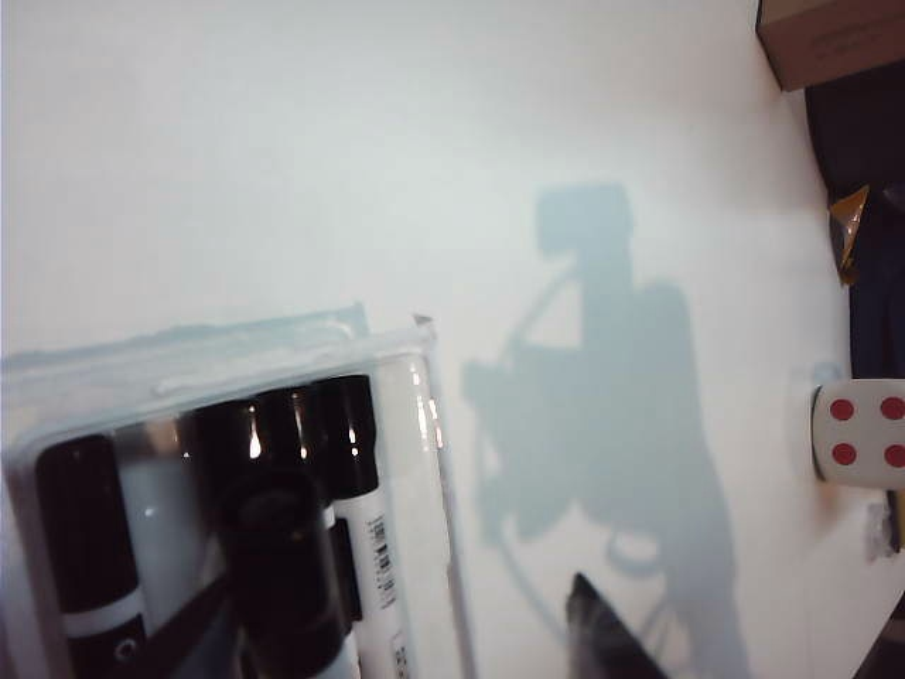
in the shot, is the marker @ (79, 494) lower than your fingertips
No.
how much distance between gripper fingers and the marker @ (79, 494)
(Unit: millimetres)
68 millimetres.
